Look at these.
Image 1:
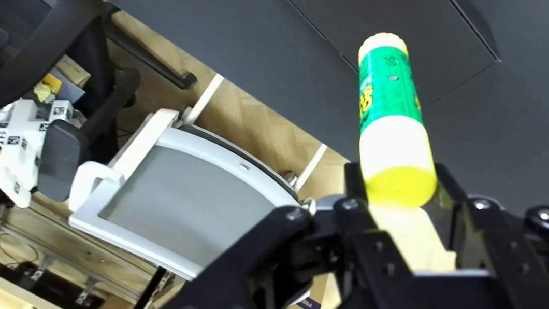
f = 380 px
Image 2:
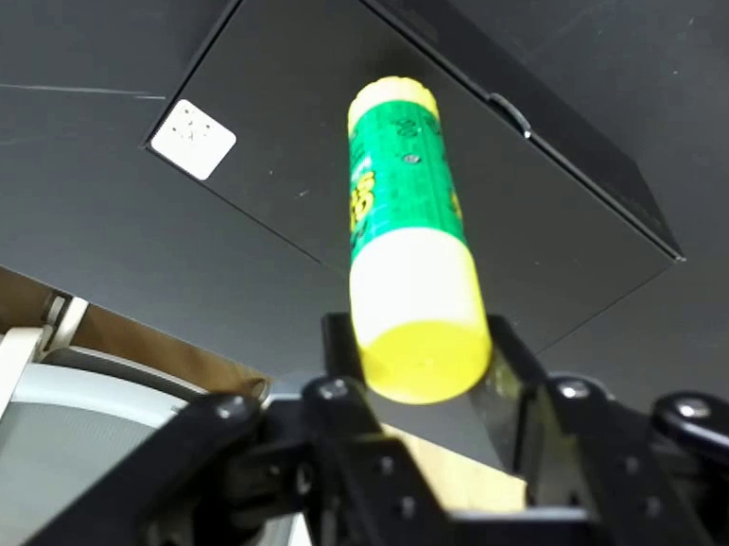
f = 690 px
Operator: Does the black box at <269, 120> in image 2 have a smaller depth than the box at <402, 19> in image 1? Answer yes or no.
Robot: yes
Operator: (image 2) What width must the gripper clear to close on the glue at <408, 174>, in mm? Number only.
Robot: 29
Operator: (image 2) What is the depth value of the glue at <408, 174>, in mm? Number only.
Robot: 186
